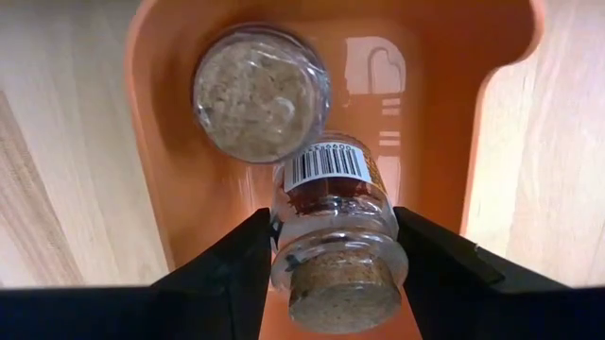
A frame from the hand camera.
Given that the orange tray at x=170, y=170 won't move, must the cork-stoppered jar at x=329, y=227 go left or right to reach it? Left
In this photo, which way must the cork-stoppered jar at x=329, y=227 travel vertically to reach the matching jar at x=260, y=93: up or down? Up
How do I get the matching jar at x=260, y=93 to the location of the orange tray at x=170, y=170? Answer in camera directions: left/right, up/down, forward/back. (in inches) Left by 1.2 inches, down by 0.8 inches and forward by 0.7 inches
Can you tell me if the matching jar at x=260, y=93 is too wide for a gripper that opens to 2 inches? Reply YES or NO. NO
